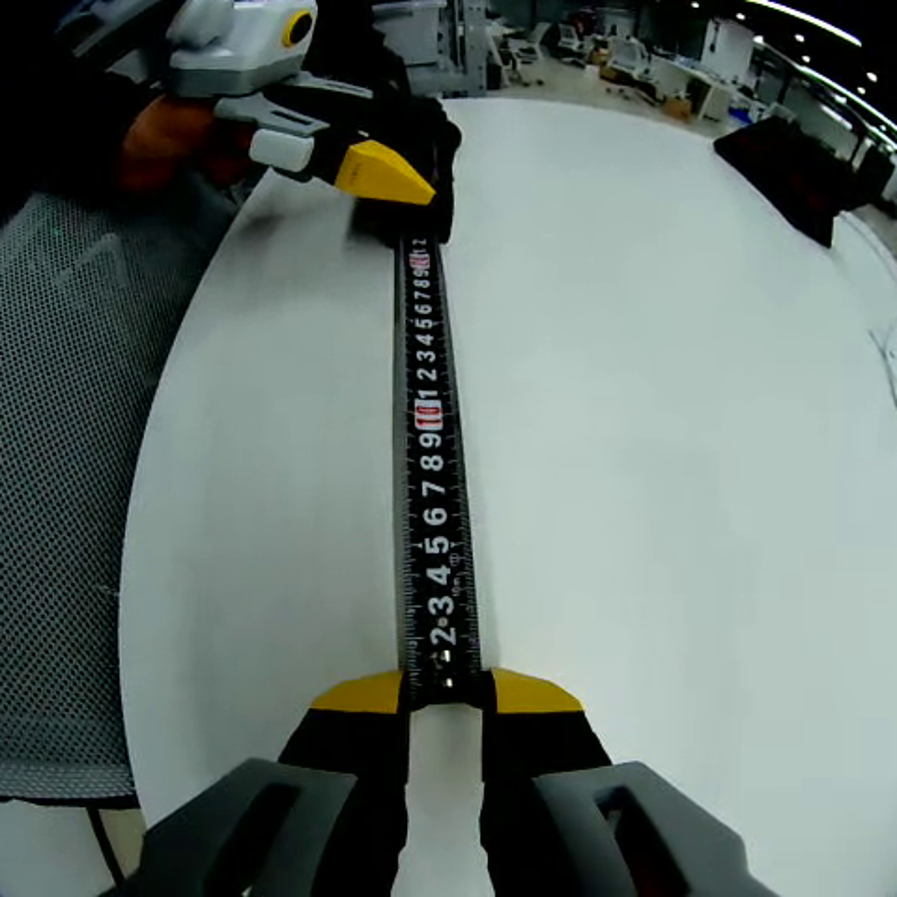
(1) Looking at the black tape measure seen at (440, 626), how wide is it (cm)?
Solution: 2.1
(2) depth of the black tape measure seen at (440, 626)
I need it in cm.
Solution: 11.1
